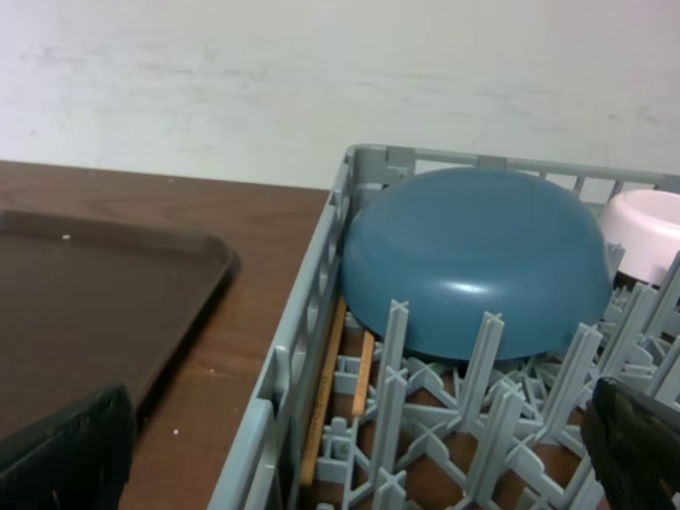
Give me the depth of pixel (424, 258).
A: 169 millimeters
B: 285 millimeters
B
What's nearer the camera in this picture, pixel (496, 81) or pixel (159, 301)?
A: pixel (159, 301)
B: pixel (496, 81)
A
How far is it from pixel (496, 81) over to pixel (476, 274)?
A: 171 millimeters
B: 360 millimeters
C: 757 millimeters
B
